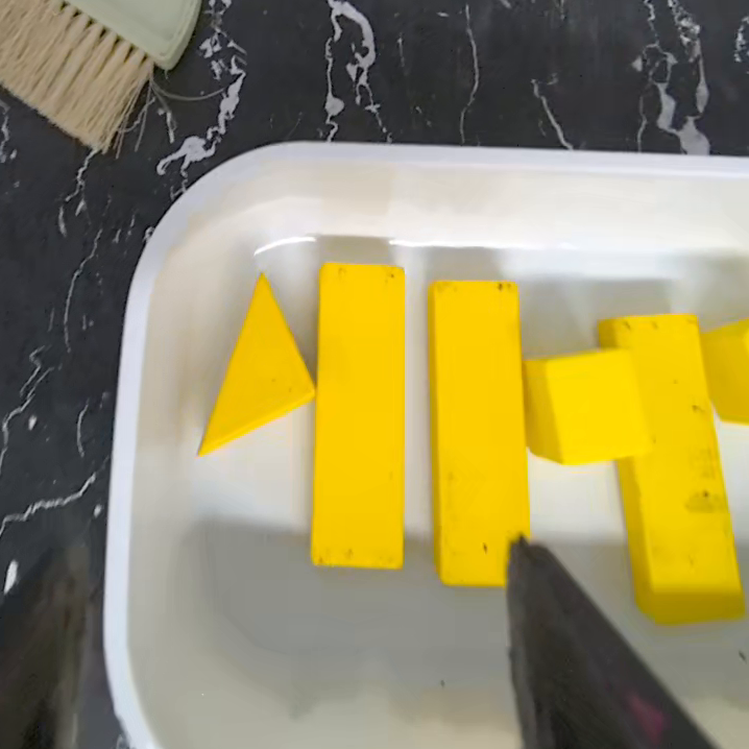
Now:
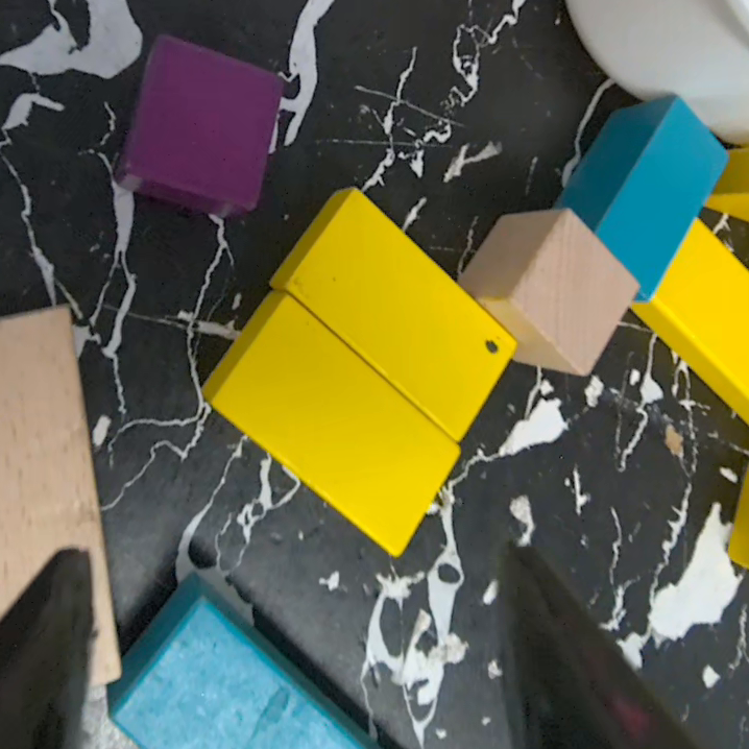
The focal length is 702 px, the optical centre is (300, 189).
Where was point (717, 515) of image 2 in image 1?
out of view
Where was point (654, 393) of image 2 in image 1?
out of view
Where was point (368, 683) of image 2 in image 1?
out of view
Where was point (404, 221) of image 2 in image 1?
out of view
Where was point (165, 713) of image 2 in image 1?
out of view
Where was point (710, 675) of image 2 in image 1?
out of view
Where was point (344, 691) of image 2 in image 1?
out of view
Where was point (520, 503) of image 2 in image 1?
out of view
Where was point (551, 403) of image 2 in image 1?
out of view
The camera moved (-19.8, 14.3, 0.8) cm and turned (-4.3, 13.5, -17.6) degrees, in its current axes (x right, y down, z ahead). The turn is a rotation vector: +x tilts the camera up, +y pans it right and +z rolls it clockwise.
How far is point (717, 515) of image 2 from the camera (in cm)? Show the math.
Same point in image 1: out of view, so can't triangulate
Depth ≈ 21.8 cm
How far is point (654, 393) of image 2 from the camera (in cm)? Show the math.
Same point in image 1: out of view, so can't triangulate
Depth ≈ 21.4 cm
